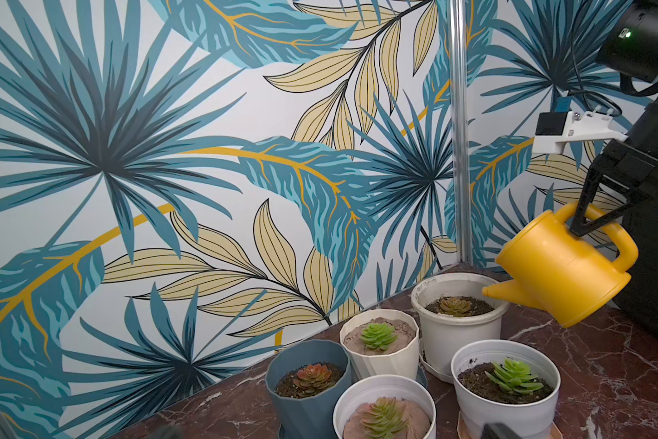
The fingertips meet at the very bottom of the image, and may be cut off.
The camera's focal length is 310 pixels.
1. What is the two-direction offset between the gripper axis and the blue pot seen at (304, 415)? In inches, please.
1.4 inches to the left, then 11.6 inches down.
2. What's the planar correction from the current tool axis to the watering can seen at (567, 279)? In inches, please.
11.5 inches to the right, then 4.2 inches down.
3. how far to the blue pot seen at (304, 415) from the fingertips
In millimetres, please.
380 millimetres.
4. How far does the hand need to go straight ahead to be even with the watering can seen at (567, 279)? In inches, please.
10.6 inches.
